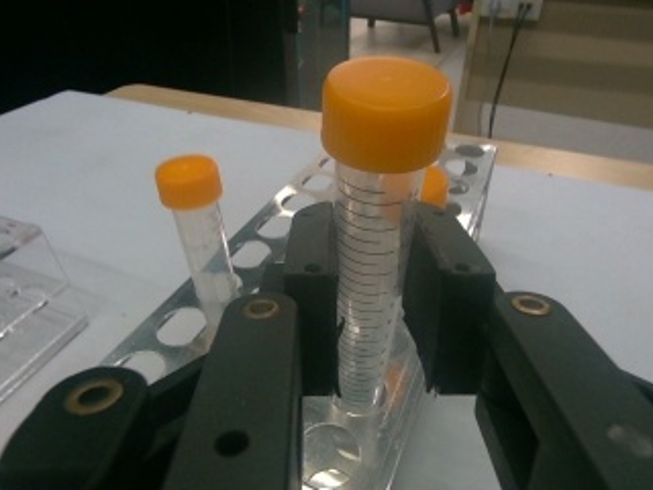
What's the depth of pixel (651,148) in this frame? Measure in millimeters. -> ~1873 millimeters
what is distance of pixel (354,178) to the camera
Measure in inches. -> ~2.7 inches
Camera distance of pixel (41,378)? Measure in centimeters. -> ~23.9 centimeters
